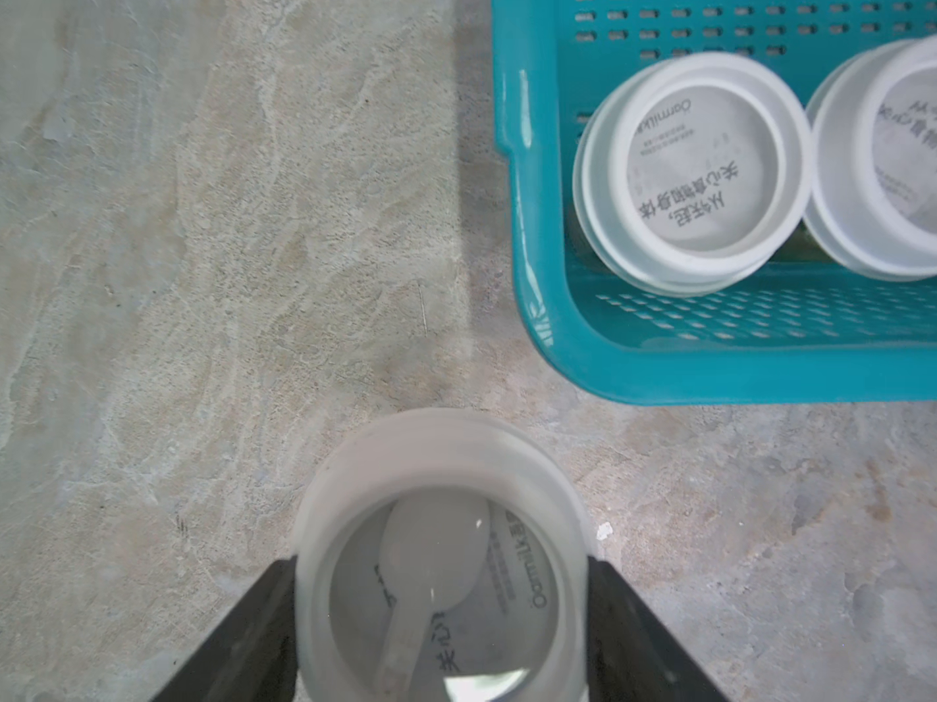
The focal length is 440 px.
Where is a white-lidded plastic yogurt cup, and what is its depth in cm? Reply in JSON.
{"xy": [694, 160], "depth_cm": 14.4}
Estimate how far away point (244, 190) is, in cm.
21.4
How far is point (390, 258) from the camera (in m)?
0.214
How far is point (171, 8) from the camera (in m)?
0.213
